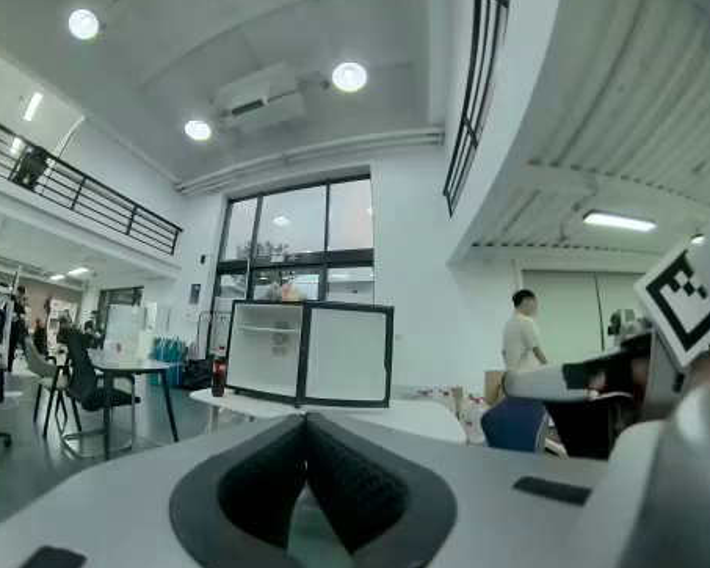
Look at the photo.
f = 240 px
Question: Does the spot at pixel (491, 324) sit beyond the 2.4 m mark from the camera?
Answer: Yes.

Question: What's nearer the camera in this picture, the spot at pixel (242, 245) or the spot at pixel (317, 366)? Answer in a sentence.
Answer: The spot at pixel (317, 366) is nearer.

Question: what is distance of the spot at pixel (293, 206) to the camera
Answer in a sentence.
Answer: I'd estimate 5.0 m.

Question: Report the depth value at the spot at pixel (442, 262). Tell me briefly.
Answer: Depth: 3.9 m.

